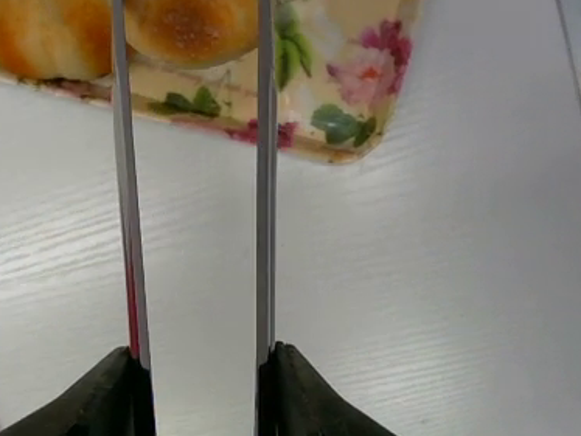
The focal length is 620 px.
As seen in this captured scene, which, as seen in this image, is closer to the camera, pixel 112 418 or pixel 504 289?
pixel 112 418

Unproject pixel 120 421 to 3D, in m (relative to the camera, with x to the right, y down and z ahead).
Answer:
(-0.033, 0.039, 0.112)

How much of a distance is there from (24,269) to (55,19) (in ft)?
0.434

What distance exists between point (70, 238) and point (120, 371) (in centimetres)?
22.1

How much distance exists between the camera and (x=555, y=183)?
0.315 metres

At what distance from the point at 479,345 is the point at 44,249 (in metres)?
0.234

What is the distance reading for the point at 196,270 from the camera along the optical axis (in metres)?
0.320

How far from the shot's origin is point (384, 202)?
0.317m

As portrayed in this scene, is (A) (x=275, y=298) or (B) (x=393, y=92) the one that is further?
(A) (x=275, y=298)

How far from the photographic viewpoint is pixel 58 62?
0.936 ft

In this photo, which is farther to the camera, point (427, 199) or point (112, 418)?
point (427, 199)

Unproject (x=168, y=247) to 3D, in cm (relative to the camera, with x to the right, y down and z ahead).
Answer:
(-6.4, 1.6, 32.0)

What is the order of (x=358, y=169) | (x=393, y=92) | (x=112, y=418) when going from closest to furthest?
(x=112, y=418) < (x=393, y=92) < (x=358, y=169)

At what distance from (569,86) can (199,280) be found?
8.03 inches

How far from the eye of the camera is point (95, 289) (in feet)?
1.056

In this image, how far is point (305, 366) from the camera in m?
0.122

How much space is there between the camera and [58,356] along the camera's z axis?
1.064ft

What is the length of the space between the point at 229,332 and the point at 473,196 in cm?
14.2

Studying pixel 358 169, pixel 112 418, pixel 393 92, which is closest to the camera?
pixel 112 418

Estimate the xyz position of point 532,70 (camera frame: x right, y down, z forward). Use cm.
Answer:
(11.4, -7.0, 31.2)

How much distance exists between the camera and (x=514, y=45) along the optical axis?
31.2 centimetres

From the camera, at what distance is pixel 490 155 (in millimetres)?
315

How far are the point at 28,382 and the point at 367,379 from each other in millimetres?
187
